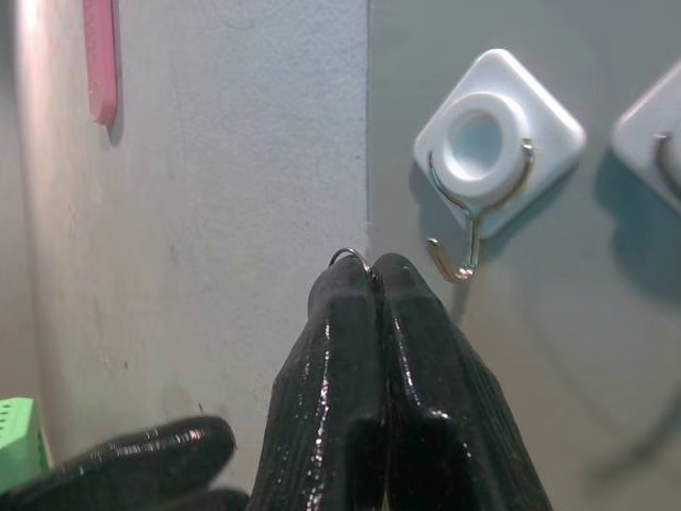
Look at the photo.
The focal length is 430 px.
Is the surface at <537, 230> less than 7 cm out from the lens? No.
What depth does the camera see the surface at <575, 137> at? About 10.0 cm.
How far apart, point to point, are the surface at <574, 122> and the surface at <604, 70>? About 1.2 cm.
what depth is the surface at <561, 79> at About 10.0 cm.
